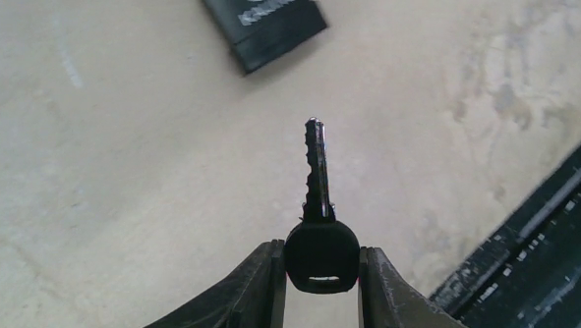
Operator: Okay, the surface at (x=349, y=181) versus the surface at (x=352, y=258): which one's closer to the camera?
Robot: Measured from the camera, the closer of the surface at (x=349, y=181) and the surface at (x=352, y=258) is the surface at (x=352, y=258).
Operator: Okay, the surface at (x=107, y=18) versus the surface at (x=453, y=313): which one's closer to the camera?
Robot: Measured from the camera, the closer of the surface at (x=107, y=18) and the surface at (x=453, y=313) is the surface at (x=107, y=18).
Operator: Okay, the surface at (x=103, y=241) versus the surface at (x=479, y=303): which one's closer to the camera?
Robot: Measured from the camera, the closer of the surface at (x=103, y=241) and the surface at (x=479, y=303) is the surface at (x=103, y=241).
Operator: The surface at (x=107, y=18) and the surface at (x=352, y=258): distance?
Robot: The distance separating the surface at (x=107, y=18) and the surface at (x=352, y=258) is roughly 7.1in.
